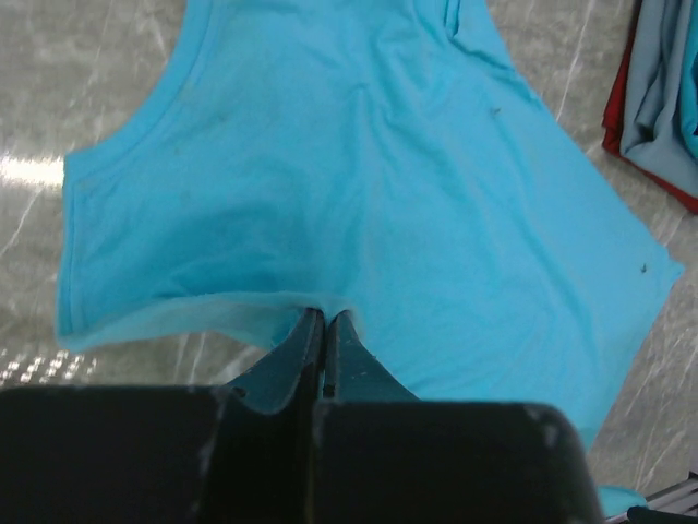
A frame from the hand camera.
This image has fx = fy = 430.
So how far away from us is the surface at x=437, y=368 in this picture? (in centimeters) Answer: 40.4 cm
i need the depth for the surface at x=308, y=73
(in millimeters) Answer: 317 mm
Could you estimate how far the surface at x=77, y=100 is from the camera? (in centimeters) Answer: 25.8 cm
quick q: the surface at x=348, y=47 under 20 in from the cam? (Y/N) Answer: Y
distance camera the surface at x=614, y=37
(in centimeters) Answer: 46.4 cm
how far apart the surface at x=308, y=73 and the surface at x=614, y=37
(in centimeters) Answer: 37.0 cm
